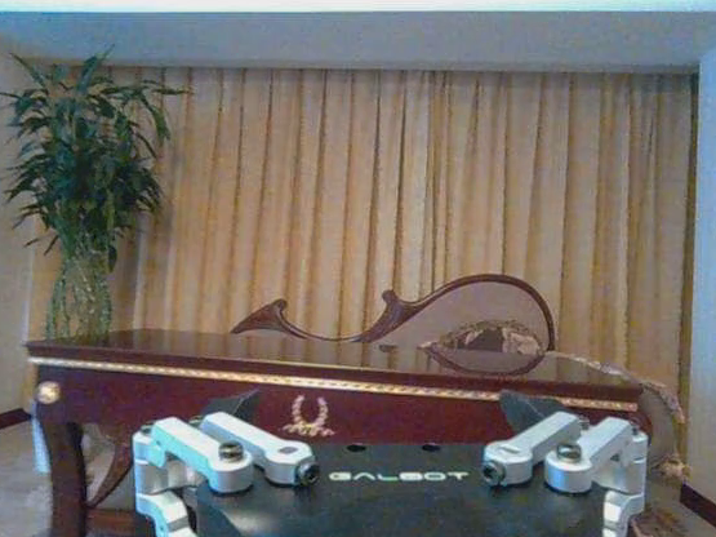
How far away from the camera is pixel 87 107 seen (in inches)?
105.88

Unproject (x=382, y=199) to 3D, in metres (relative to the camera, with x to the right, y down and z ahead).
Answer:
(0.150, -0.420, 3.095)

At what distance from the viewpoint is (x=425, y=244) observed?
3.047m

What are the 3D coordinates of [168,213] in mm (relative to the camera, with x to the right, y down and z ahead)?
(-1217, -352, 3242)

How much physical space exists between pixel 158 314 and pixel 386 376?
2642 millimetres

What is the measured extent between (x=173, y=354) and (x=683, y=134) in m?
3.199

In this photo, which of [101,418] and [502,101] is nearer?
[101,418]

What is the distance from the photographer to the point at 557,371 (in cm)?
103.6

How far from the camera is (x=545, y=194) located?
9.996ft

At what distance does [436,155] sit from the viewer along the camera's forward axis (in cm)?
311.9

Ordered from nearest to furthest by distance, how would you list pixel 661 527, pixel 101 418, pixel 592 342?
1. pixel 101 418
2. pixel 661 527
3. pixel 592 342

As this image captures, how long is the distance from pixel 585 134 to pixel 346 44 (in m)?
1.516

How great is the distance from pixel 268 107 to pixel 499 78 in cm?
145.1

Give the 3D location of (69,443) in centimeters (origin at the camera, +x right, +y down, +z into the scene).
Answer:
(-60.5, 36.7, 103.6)

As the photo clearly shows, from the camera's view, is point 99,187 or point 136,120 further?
point 136,120

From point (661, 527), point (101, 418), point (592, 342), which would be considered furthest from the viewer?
point (592, 342)

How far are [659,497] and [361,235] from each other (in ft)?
6.930

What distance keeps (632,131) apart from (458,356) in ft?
8.247

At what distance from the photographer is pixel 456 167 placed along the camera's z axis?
309.4 centimetres

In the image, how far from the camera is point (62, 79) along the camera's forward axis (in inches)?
127.75

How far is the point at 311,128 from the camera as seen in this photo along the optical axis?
3192mm

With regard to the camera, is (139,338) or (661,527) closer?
(139,338)

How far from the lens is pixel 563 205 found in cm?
301.2
